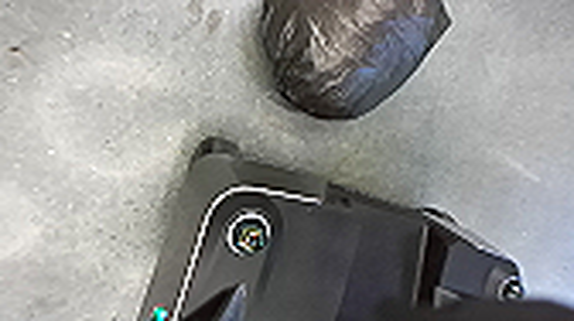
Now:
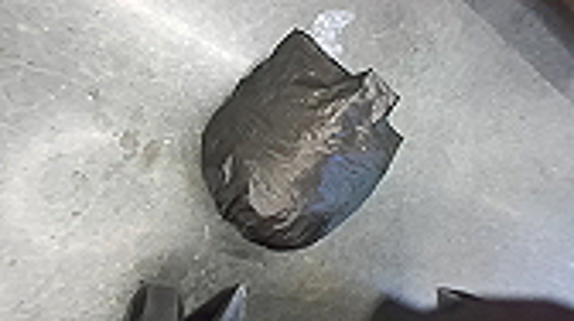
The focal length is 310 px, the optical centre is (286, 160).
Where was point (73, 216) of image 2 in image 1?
[147, 72]
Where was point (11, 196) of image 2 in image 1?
[98, 46]
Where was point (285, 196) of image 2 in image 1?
[341, 51]
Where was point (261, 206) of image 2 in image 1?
[319, 60]
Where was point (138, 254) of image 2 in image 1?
[200, 115]
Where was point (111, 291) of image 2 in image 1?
[177, 144]
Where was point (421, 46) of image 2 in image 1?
out of view
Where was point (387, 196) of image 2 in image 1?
[423, 97]
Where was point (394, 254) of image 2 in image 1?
[422, 154]
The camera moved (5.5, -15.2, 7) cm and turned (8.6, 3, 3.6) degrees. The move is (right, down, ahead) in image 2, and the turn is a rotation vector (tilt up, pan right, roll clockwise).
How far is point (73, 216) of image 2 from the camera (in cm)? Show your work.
In image 1: (147, 72)
Lens distortion: small
With the camera's turn undone = (147, 72) rotated by (-8.6, -3, -3.6) degrees = (128, 128)
Shift in y = 128 - 216 = -88 px
Pixels from centre = 128 - 160 = -32 px
Depth = (focal length * move down - pixels from centre * move ahead) / shift = (310 * (-15.2) - (-32) * 7) / (-88) = (-4712 - (-224)) / (-88) = -4488 / (-88) = 51.0 cm
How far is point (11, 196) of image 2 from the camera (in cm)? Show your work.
In image 1: (98, 46)
Lens distortion: small
With the camera's turn undone = (98, 46) rotated by (-8.6, -3, -3.6) degrees = (78, 106)
Shift in y = 106 - 196 = -90 px
Pixels from centre = 106 - 160 = -54 px
Depth = (focal length * move down - pixels from centre * move ahead) / shift = (310 * (-15.2) - (-54) * 7) / (-90) = (-4712 - (-378)) / (-90) = -4334 / (-90) = 48.2 cm
